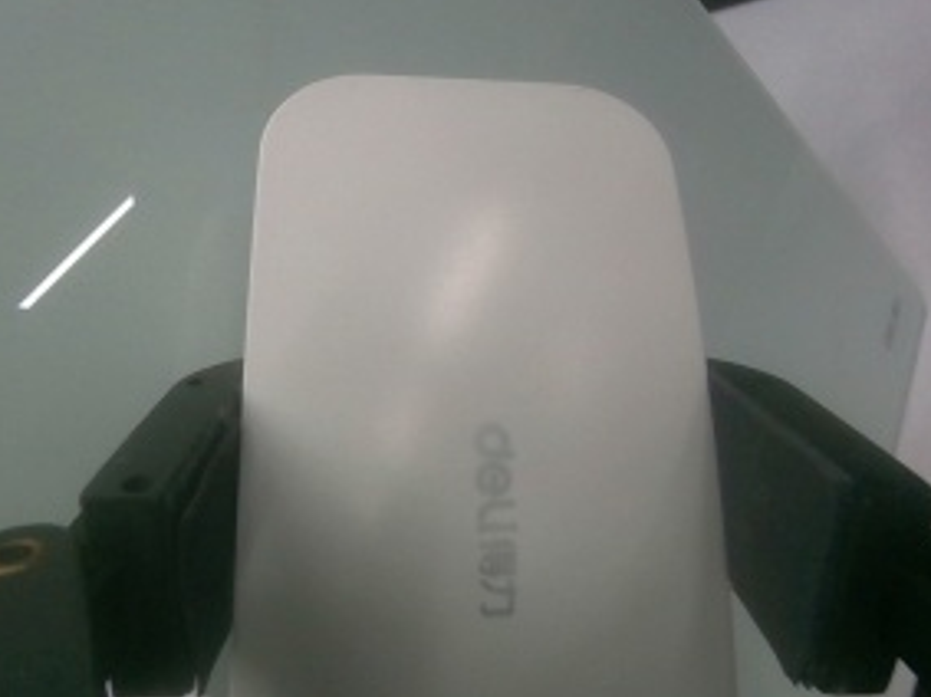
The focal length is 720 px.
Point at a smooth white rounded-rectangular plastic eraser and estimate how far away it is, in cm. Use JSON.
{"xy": [485, 593], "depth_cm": 7.7}
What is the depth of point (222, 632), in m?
0.076
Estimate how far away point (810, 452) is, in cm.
7.0
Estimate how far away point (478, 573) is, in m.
0.077
